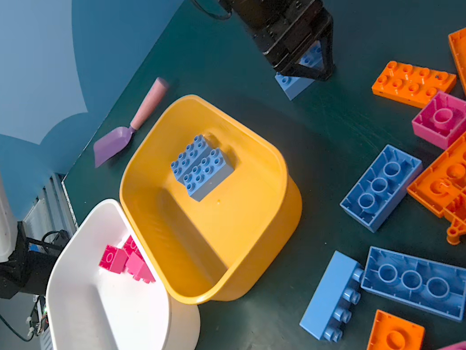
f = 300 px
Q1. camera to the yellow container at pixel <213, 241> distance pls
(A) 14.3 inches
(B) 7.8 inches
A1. (A)

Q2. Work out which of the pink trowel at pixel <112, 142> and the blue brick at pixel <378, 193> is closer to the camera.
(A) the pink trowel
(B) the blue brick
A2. (B)

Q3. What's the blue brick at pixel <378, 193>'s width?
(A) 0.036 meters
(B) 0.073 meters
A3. (A)

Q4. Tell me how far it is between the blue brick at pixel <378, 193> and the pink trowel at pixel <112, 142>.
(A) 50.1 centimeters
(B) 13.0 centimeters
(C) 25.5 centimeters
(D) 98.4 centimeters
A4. (A)

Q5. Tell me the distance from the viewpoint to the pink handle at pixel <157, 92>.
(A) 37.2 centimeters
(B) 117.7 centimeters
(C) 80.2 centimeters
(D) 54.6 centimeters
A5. (D)

